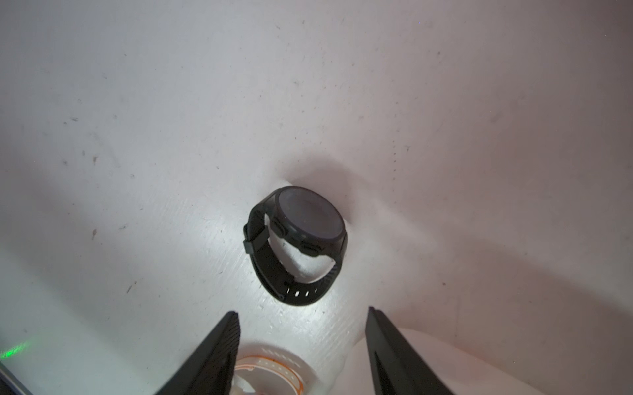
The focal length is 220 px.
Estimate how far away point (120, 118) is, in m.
0.17
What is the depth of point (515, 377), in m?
0.13
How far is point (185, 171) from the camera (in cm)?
16.5
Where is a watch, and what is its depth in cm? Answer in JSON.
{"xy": [306, 224], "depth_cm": 11.5}
